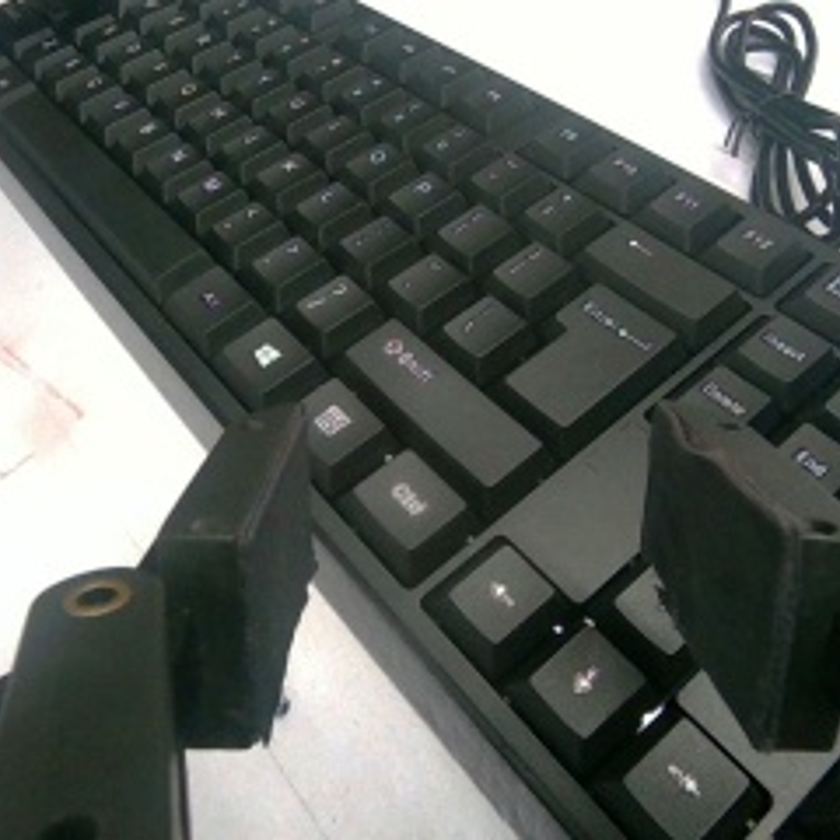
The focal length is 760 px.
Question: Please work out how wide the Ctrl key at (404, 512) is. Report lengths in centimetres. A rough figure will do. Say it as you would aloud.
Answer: two centimetres

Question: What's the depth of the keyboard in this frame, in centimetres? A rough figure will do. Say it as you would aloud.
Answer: eighteen centimetres

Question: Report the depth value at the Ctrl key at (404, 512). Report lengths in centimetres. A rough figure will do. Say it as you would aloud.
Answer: fourteen centimetres

